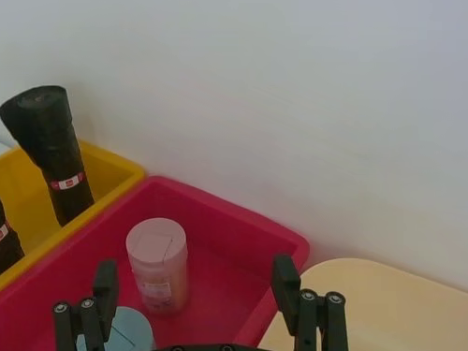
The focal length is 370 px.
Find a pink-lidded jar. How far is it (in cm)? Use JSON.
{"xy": [156, 241], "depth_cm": 29.8}
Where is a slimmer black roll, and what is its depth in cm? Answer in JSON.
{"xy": [36, 116], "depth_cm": 32.7}
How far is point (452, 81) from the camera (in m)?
0.196
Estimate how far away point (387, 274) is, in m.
0.268
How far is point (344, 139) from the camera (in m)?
0.252
